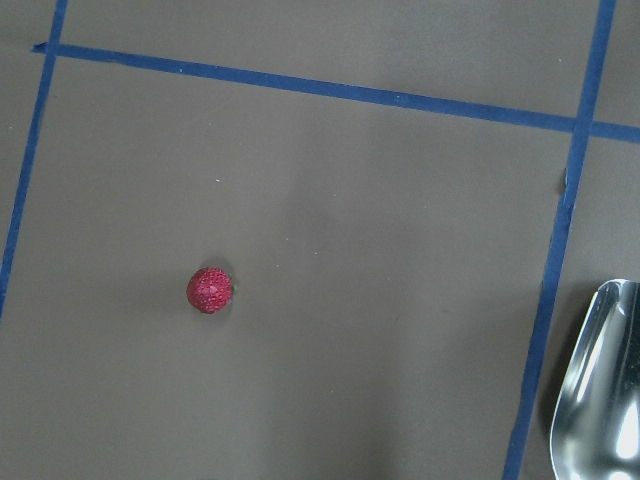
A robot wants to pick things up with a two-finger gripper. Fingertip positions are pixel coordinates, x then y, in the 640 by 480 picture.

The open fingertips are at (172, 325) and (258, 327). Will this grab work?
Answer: No

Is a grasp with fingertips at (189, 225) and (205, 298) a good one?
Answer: No

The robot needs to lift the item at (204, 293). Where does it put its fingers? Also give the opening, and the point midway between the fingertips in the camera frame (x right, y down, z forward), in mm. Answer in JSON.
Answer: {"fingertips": [[206, 253], [220, 327]], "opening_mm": 54, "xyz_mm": [-77, 37, 332]}

